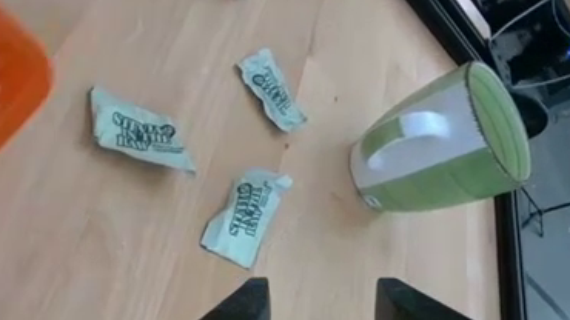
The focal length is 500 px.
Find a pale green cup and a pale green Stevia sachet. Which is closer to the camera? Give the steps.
Pale green cup: pixel (442, 154), depth ≈ 30.5 cm
Pale green Stevia sachet: pixel (134, 131), depth ≈ 24.2 cm
Compare the depths: 24.2 < 30.5
Closer: pale green Stevia sachet
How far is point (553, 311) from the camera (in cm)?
310.5
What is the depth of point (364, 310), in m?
0.338
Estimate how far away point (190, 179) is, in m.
0.265
